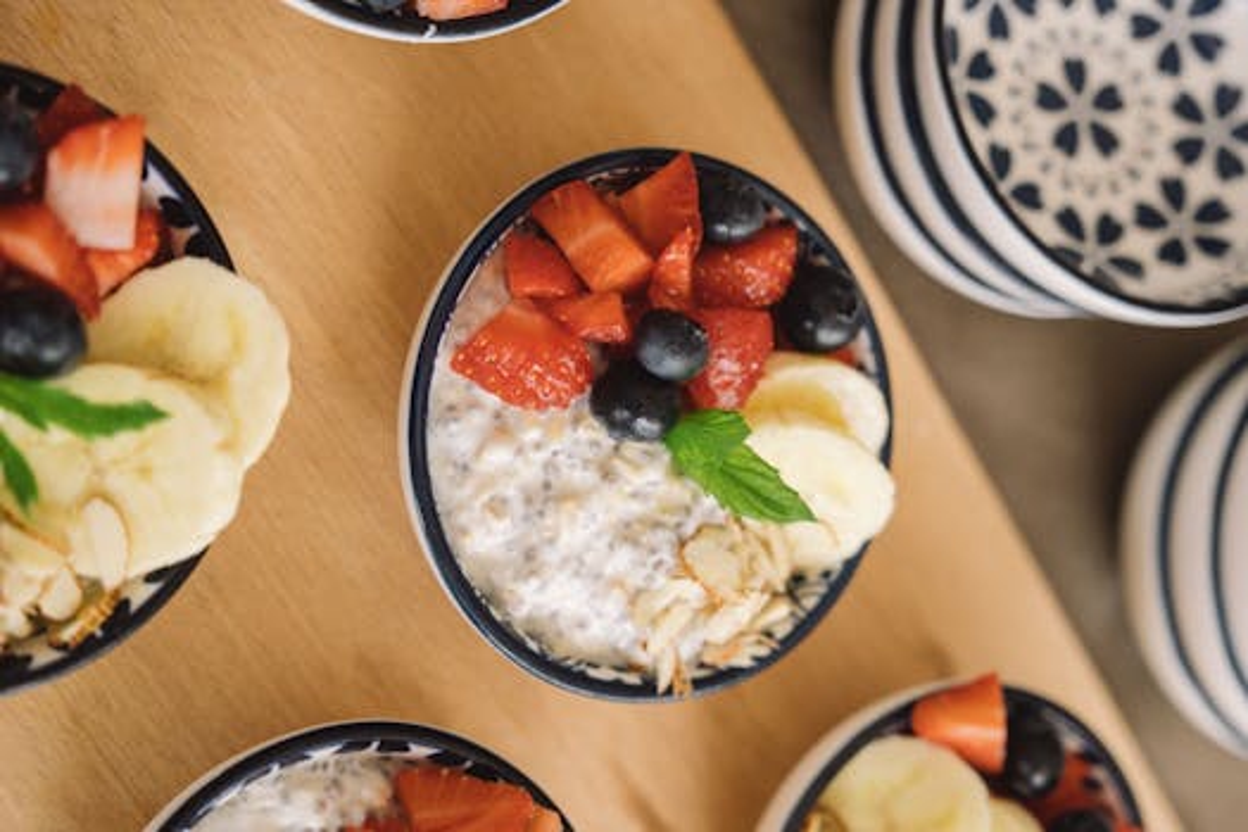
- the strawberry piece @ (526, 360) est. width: 1.9 cm
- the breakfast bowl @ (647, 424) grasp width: 11.3 cm
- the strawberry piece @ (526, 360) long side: 2.7 cm
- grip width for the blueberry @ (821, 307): 1.7 cm
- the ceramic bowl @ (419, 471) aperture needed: 10.8 cm
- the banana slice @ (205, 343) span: 3.7 cm
